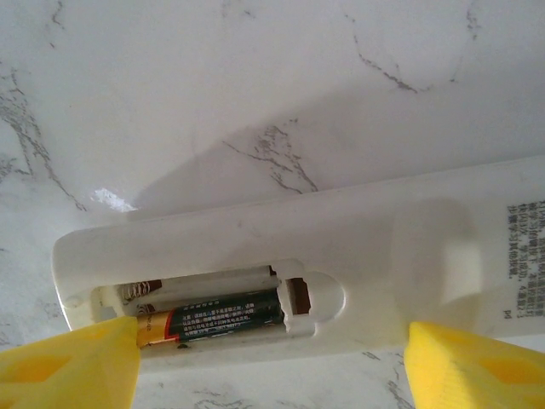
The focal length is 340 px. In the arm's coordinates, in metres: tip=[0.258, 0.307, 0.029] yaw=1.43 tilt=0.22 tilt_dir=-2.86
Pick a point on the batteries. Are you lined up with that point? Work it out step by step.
Batteries: pixel (213, 317)
Where the gripper would land: (274, 333)
Gap right in the image ≈ -0.018 m
Gap up in the image ≈ 0.004 m
Image right, in the arm's axes = (cos(yaw), sin(yaw)) = (cos(1.43), sin(1.43)) = (0.140, 0.990)
Image up, in the arm's axes = (-sin(yaw), cos(yaw)) = (-0.990, 0.140)
Move = gap right × image right + gap up × image up = -0.018 × (0.140, 0.990) + 0.004 × (-0.990, 0.140) = (-0.006, -0.017) m
New position = tip + move = (0.258, 0.307) + (-0.006, -0.017) = (0.252, 0.290) m
Distance to move = √((-0.006)² + (-0.017)²) = 0.018 m
Lined up (within 0.02 m)? 0.018 < 0.02, so yes
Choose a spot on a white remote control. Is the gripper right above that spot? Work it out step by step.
White remote control: pixel (358, 230)
Where the gripper would land: (274, 333)
Gap right in the image ≈ 0.022 m
Gap up in the image ≈ 0.030 m
Image right, in the arm's axes = (cos(yaw), sin(yaw)) = (cos(1.43), sin(1.43)) = (0.140, 0.990)
Image up, in the arm's axes = (-sin(yaw), cos(yaw)) = (-0.990, 0.140)
Move = gap right × image right + gap up × image up = 0.022 × (0.140, 0.990) + 0.030 × (-0.990, 0.140) = (-0.027, 0.026) m
New position = tip + move = (0.258, 0.307) + (-0.027, 0.026) = (0.231, 0.333) m
Distance to move = √((-0.027)² + 0.026²) = 0.037 m
Lined up (within 0.02 m)? 0.037 ≥ 0.02, so no
